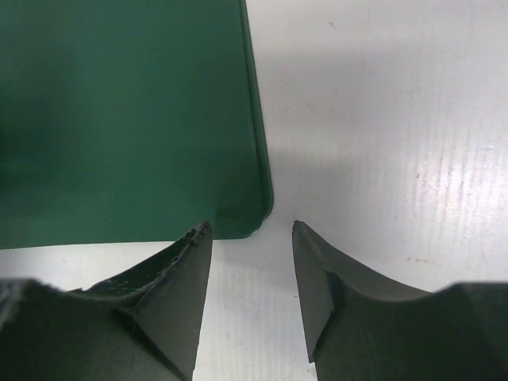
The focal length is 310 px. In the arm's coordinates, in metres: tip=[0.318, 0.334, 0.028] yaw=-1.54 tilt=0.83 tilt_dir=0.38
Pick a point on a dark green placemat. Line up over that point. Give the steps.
Dark green placemat: pixel (132, 136)
Spot straight below the gripper: (258, 225)
Offset right in the picture: about -0.075 m
Offset up in the picture: about 0.045 m
Picture right, in the arm's axes = (cos(yaw), sin(yaw)) = (cos(-1.54), sin(-1.54)) = (0.031, -1.000)
Picture up, in the arm's axes = (-sin(yaw), cos(yaw)) = (1.000, 0.031)
Move = offset right * picture right + offset up * picture up = -0.075 * (0.031, -1.000) + 0.045 * (1.000, 0.031) = (0.043, 0.076) m
New position = tip + move = (0.318, 0.334) + (0.043, 0.076) = (0.361, 0.410) m
Distance to move = sqrt(0.043^2 + 0.076^2) = 0.087 m
Lined up before moving (within 0.02 m)? 0.087 >= 0.02, so no
